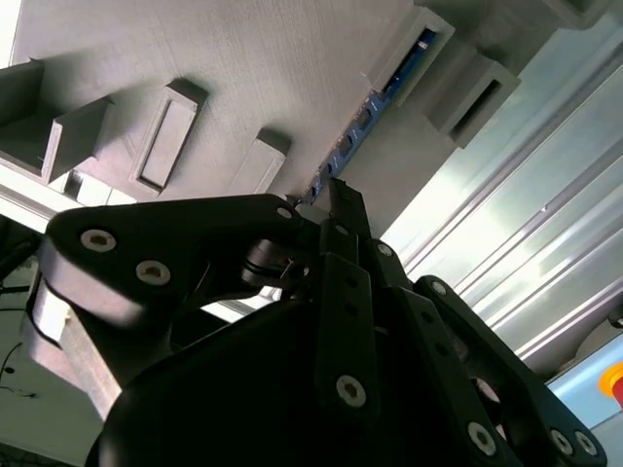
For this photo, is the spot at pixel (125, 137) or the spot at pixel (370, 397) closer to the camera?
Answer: spot at pixel (370, 397)
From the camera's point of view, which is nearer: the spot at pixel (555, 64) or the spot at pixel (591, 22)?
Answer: spot at pixel (591, 22)
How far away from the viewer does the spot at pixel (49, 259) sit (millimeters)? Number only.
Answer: 72
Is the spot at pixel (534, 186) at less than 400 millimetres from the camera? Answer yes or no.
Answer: yes
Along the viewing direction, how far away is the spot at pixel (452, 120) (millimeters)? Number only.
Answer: 165
